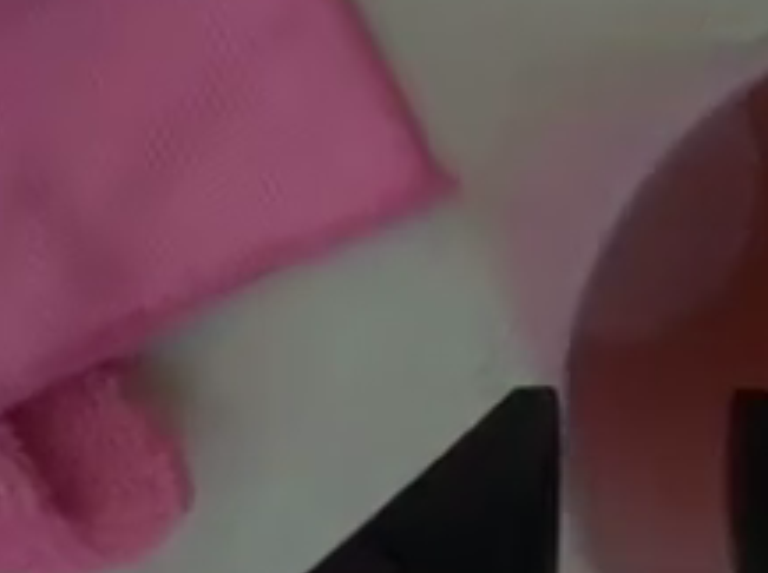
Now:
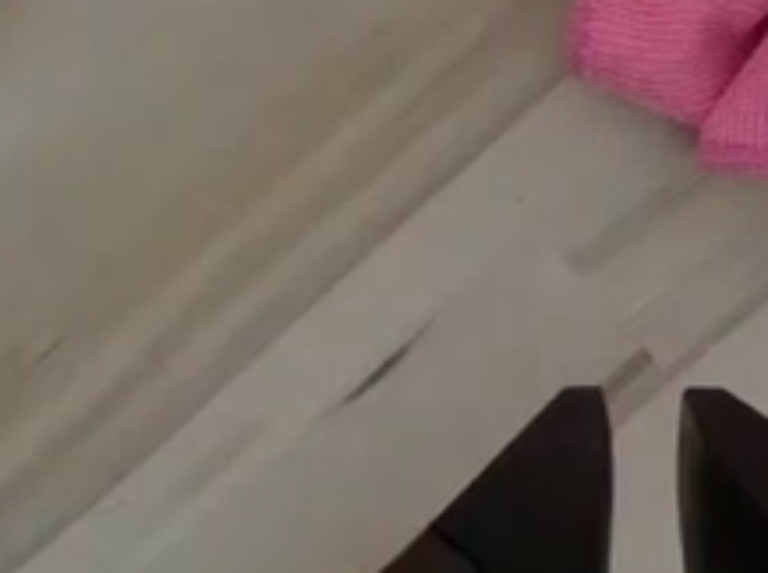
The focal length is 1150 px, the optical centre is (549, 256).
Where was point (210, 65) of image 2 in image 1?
out of view
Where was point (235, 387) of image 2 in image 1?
out of view
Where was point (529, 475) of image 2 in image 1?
on the gripper
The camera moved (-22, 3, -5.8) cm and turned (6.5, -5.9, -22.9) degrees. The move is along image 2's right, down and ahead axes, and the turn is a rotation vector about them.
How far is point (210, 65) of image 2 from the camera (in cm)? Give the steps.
In image 1: out of view, so can't triangulate
Estimated depth ≈ 25.8 cm
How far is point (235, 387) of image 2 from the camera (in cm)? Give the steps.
In image 1: out of view, so can't triangulate
Estimated depth ≈ 27.1 cm
